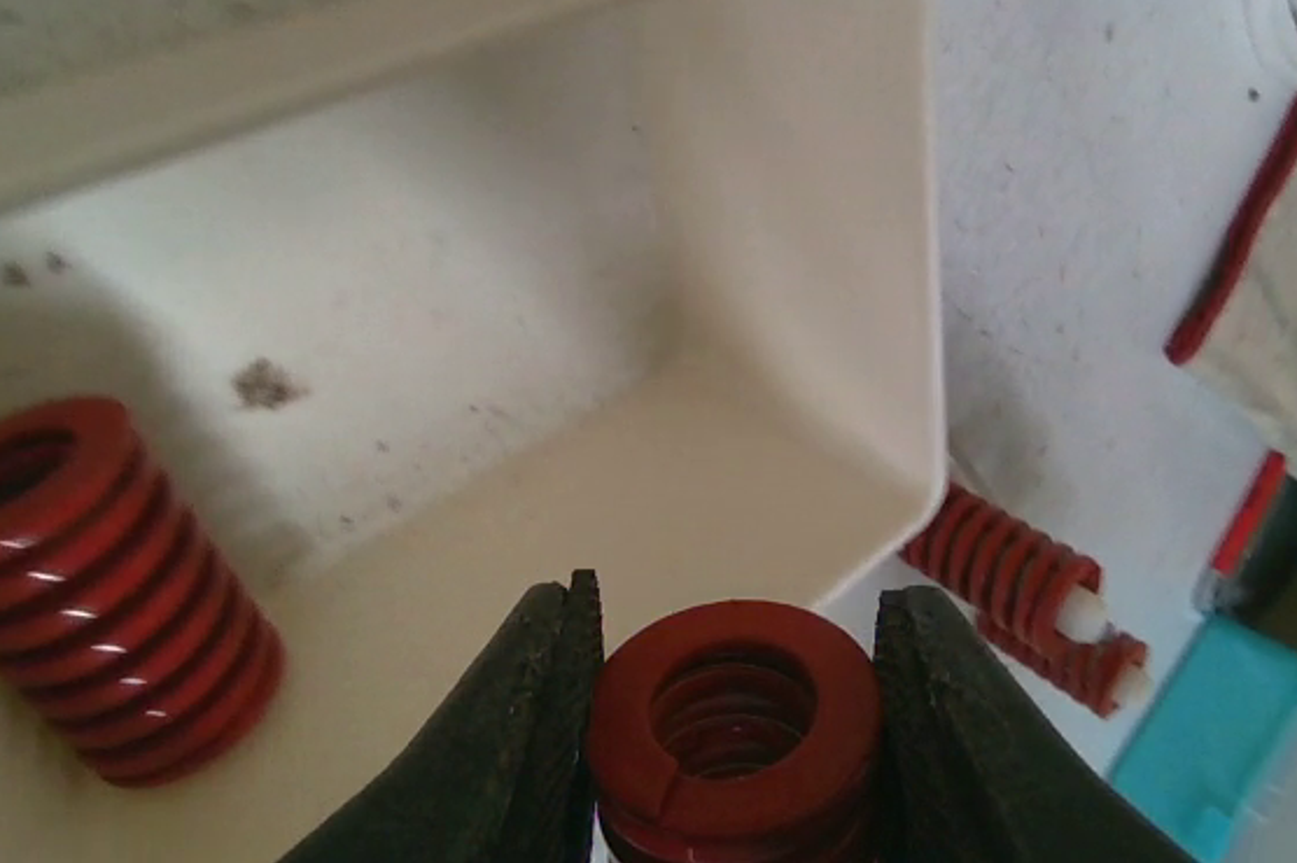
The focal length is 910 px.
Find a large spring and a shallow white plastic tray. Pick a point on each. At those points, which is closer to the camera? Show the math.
Large spring: pixel (1001, 565), depth ≈ 25.1 cm
Shallow white plastic tray: pixel (568, 220), depth ≈ 17.7 cm
Depths: 17.7 < 25.1
Closer to the camera: shallow white plastic tray
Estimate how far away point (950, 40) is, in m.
0.24
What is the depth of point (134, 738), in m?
0.13
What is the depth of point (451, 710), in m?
0.06
